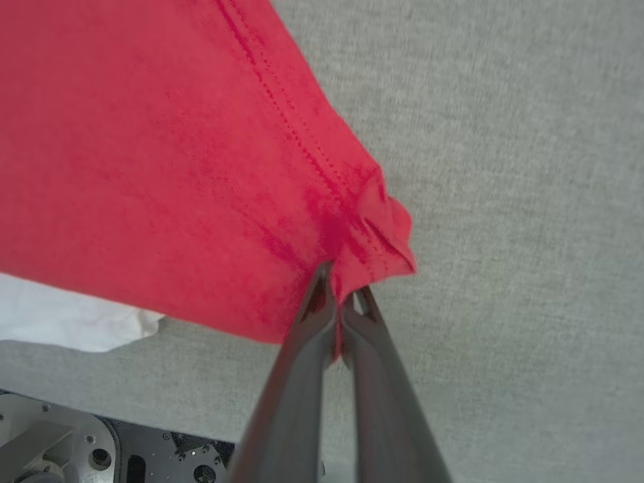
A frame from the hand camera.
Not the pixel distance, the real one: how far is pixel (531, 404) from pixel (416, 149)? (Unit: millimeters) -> Close to 120 millimeters.
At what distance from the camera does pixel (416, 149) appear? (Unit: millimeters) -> 128 millimeters from the camera.
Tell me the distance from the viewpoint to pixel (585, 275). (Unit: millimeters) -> It's about 132 millimeters away.
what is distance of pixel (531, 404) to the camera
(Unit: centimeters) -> Estimated at 14.0 centimeters.
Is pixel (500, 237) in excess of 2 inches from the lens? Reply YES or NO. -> YES.
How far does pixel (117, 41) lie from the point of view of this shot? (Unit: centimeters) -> Roughly 11.9 centimeters from the viewpoint.
